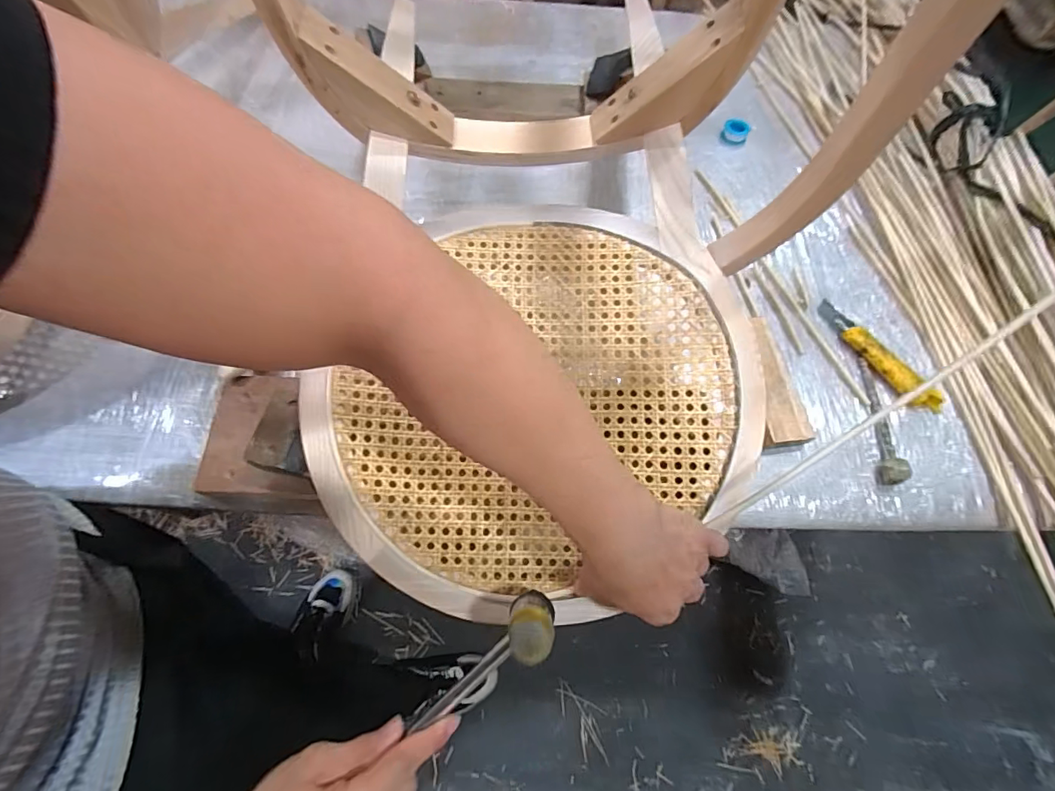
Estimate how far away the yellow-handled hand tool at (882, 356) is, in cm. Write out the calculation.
Edge pixels: (817, 308), (939, 411)
Physical size across the line of sight ≈ 19.9 cm
Apparent size = √((939 − 817)² + (411 − 308)²) = 160 px
Focal length ≈ 480 px
Depth = focal length × physical size / apparent size = 480 × 19.9 / 160 = 59.7 cm
